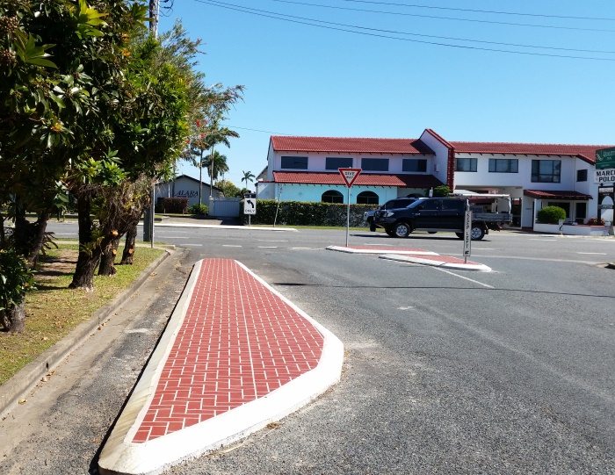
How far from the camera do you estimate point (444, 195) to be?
4716 centimetres

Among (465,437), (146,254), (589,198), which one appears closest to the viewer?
(465,437)

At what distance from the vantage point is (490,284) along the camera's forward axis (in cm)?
1412

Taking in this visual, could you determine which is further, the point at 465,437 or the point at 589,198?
the point at 589,198

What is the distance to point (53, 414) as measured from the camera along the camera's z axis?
18.1 feet

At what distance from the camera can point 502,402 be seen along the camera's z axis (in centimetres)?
577

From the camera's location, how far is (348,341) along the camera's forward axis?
8.33m

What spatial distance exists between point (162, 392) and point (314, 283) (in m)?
8.46

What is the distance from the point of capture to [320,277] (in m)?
14.9

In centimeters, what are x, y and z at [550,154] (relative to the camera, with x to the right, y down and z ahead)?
(1940, -660, 5225)

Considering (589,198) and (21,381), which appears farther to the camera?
(589,198)

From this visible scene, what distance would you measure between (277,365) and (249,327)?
81.1 inches

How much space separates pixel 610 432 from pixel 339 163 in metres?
49.0

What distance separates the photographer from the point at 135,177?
9711 millimetres

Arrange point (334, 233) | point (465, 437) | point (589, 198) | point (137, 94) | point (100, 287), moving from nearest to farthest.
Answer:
point (465, 437), point (137, 94), point (100, 287), point (334, 233), point (589, 198)

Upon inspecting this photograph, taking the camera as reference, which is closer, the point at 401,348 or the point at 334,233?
the point at 401,348

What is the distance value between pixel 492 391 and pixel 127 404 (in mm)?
3297

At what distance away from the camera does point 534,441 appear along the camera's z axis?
4832 mm

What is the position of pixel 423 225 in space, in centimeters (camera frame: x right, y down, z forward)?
(553, -59, 3133)

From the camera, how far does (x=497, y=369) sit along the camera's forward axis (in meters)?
6.94

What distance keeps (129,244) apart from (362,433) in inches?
481

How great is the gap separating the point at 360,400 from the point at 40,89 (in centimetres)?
364

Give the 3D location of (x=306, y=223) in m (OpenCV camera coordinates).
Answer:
(-0.09, -0.99, 46.00)
